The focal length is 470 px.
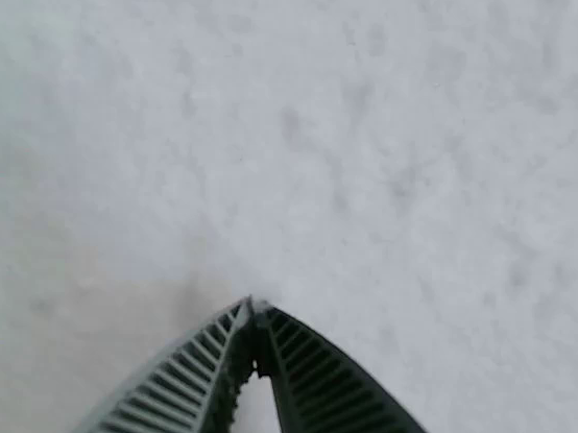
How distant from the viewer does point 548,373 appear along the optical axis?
0.129 meters

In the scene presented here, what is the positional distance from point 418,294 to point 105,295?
0.290ft

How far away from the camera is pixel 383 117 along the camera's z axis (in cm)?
13.6

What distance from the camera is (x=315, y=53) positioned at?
0.455 ft

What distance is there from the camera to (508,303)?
0.131 metres

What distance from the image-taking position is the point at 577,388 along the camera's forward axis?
0.421ft

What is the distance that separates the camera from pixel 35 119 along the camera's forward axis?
14.0 centimetres

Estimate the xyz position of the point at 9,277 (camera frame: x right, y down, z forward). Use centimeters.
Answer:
(-8.2, 1.8, 13.6)

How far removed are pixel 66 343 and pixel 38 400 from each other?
0.059 ft

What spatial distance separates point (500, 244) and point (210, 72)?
0.095 meters

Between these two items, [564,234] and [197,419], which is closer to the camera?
[197,419]

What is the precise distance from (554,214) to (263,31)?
0.096 metres

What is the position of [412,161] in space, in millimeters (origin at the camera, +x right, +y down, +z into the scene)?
(35, -15, 135)

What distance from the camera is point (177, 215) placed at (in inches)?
5.34

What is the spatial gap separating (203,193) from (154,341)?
44mm

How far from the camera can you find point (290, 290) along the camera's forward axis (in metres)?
0.133

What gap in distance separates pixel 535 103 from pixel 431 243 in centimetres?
4.8

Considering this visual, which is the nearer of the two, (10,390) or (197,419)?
(197,419)

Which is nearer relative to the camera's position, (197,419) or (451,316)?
(197,419)

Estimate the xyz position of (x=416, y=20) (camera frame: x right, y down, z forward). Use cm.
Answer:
(3.6, -5.5, 13.7)

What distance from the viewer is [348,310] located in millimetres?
132
